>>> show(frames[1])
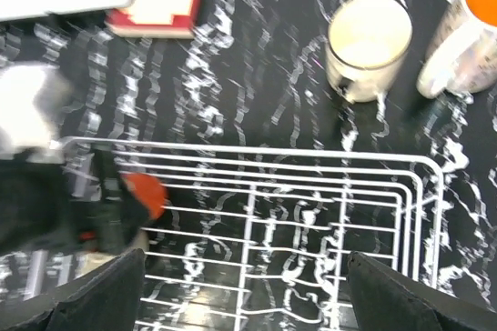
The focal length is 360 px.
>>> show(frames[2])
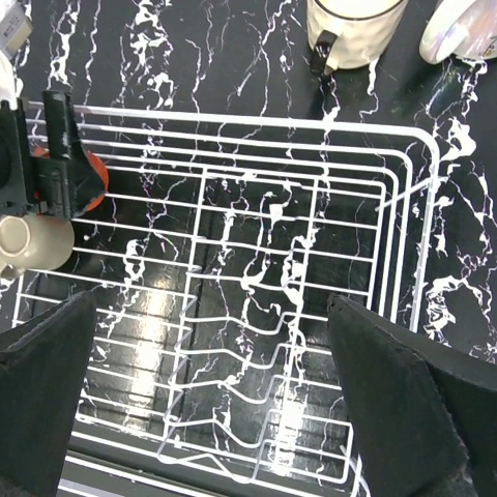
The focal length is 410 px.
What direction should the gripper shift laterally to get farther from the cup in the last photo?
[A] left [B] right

B

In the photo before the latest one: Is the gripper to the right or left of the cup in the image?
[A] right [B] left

B

